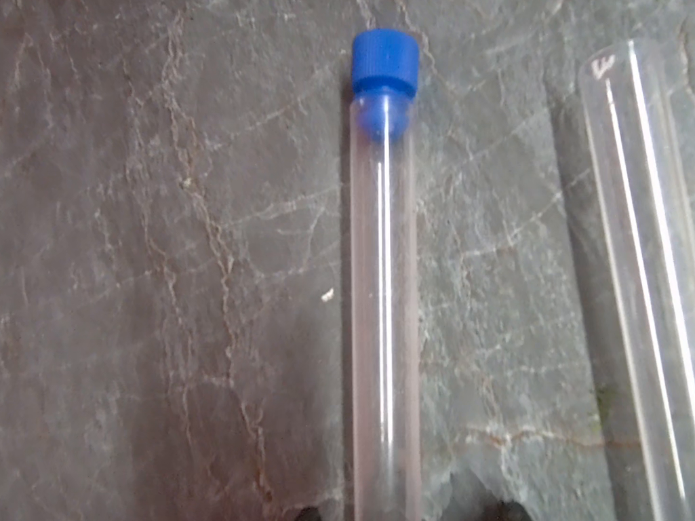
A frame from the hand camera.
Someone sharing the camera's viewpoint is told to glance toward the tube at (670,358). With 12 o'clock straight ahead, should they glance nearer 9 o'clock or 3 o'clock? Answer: 3 o'clock
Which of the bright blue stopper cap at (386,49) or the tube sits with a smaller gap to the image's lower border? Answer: the tube
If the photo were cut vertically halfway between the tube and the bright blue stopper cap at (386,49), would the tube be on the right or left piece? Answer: right
